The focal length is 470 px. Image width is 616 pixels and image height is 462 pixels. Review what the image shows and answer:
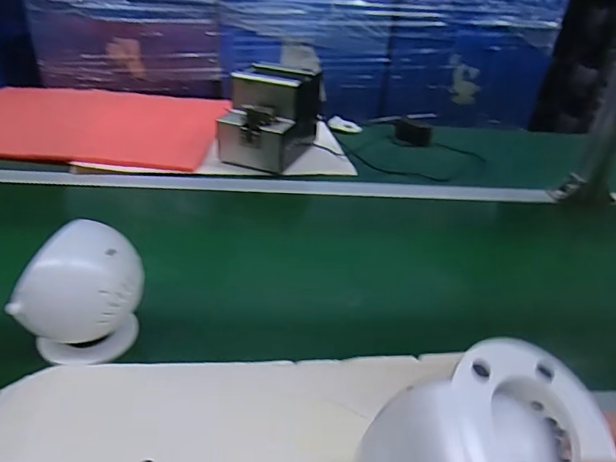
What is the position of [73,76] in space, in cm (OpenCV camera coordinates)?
(-54.2, -35.7, 108.7)

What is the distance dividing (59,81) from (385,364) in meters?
1.027

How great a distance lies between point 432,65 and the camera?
1.176 m

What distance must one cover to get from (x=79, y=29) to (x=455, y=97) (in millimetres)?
905

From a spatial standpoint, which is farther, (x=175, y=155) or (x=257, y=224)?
(x=257, y=224)

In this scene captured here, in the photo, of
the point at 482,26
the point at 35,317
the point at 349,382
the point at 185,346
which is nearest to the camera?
the point at 35,317

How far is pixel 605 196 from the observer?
0.833 meters

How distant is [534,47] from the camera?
45.17 inches

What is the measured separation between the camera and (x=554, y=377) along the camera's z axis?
0.801 feet

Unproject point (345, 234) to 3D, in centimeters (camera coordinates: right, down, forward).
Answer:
(9.9, 1.1, 124.7)

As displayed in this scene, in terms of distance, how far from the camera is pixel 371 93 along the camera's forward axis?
1.196 meters

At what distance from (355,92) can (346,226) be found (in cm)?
34.2

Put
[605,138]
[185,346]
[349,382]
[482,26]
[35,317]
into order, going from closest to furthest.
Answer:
[35,317] → [349,382] → [605,138] → [482,26] → [185,346]

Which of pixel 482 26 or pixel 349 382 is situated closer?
pixel 349 382

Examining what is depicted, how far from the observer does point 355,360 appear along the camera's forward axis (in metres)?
0.450

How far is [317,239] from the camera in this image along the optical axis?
49.41 inches

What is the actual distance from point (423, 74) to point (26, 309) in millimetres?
1065

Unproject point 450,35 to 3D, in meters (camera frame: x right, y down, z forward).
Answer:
(0.342, -0.472, 1.134)

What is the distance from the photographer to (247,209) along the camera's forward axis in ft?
4.041

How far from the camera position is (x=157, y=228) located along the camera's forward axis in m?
1.206

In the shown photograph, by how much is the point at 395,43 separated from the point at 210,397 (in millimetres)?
991

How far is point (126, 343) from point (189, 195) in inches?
30.22

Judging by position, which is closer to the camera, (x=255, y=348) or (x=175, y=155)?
(x=175, y=155)
